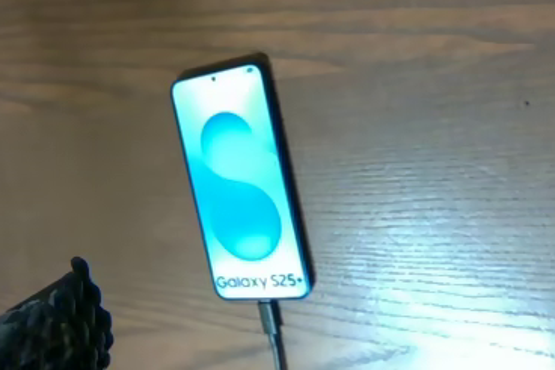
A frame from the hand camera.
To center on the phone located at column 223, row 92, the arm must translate left.
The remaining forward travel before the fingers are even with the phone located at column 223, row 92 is 23 centimeters.
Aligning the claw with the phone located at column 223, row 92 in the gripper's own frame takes 7 centimeters to the left and 5 centimeters down.
